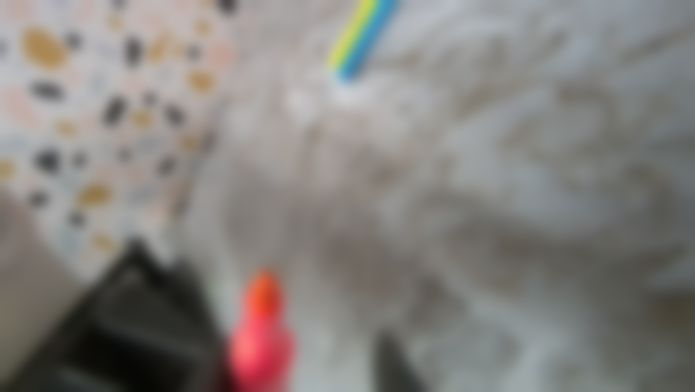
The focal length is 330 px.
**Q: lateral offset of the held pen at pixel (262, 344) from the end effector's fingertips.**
Left 0.7 centimeters

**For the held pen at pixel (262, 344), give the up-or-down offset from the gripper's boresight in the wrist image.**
Up 2.6 centimeters

